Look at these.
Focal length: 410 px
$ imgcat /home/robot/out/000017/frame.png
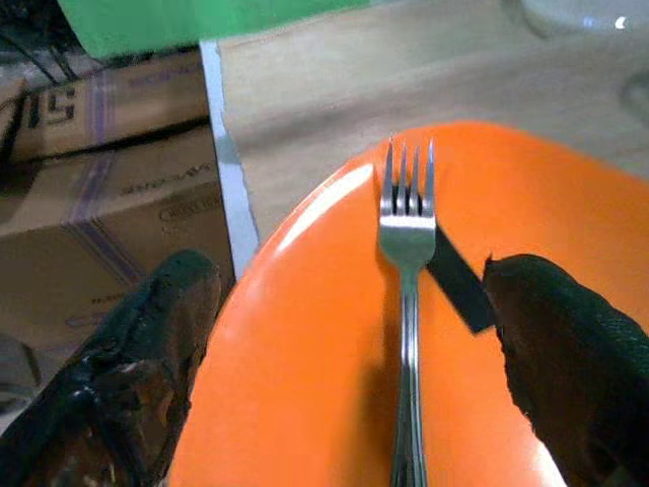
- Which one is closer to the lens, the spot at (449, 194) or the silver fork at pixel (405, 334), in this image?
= silver fork at pixel (405, 334)
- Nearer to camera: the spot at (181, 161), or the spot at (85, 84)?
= spot at (181, 161)
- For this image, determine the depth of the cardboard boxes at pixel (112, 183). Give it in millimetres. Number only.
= 508
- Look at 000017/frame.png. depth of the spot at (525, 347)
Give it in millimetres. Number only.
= 84
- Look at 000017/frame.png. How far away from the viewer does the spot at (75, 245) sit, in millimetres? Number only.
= 505
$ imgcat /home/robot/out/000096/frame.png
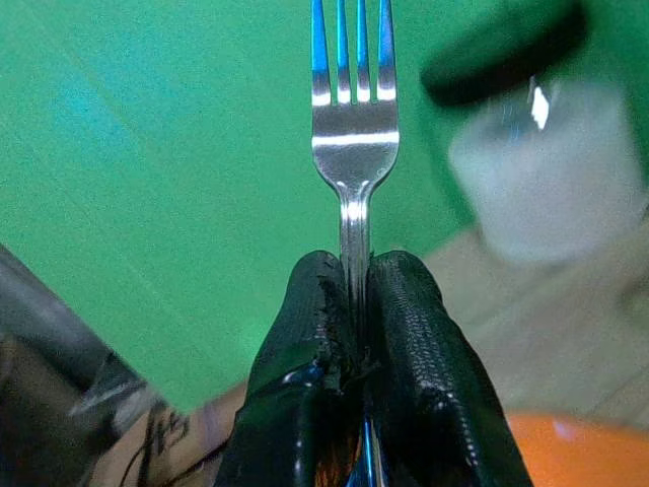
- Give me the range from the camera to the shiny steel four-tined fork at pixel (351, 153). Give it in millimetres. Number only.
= 105
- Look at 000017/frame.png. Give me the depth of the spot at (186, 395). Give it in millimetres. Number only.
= 74
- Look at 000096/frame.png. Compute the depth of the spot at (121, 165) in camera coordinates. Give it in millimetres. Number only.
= 319
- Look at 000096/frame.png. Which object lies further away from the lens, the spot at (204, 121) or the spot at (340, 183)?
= spot at (204, 121)
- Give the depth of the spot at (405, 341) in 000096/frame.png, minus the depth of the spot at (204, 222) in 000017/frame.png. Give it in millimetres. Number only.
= -441
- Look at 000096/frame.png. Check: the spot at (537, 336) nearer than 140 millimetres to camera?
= nope
